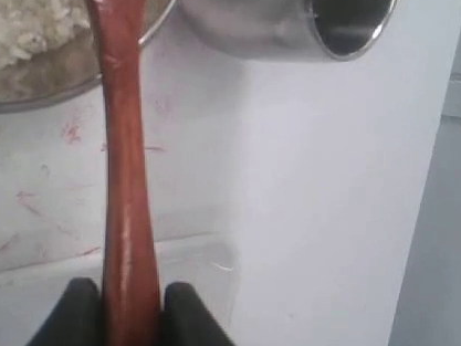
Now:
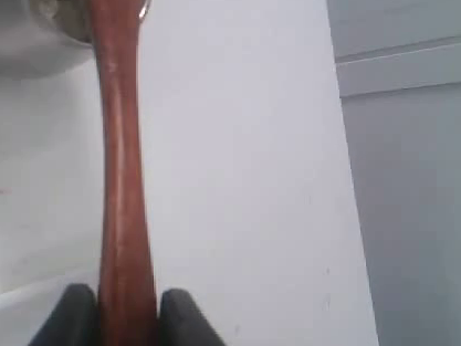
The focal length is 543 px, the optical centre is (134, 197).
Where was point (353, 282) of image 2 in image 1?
[387, 300]
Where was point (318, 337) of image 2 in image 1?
[346, 342]
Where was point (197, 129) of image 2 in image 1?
[323, 130]
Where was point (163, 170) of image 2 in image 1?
[285, 162]
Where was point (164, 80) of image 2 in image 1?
[314, 76]
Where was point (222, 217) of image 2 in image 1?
[314, 217]
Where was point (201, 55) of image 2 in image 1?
hidden
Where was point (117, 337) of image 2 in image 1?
on the gripper
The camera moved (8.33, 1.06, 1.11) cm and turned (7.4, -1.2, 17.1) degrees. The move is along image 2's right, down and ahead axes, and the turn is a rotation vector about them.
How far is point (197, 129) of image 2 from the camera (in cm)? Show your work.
In image 1: (323, 130)
Lens distortion: small
With the camera's turn undone = (323, 130) rotated by (-7.4, 1.2, -17.1) degrees = (315, 145)
Disparity in x = 315 − 197 = 118 px
Pixels from centre = 315 − 134 = 181 px
Depth = (focal length × move right − pixels from centre × move ahead) / disparity = (543 × 8.33 − 181 × 1.11) / 118 = (4523.19 − 200.91) / 118 = 4322.28 / 118 = 36.6 cm
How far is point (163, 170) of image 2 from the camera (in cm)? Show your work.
In image 1: (285, 162)
Lens distortion: small
With the camera's turn undone = (285, 162) rotated by (-7.4, 1.2, -17.1) degrees = (290, 187)
Disparity in x = 290 − 163 = 127 px
Pixels from centre = 290 − 134 = 156 px
Depth = (focal length × move right − pixels from centre × move ahead) / disparity = (543 × 8.33 − 156 × 1.11) / 127 = (4523.19 − 173.16) / 127 = 4350.03 / 127 = 34.3 cm
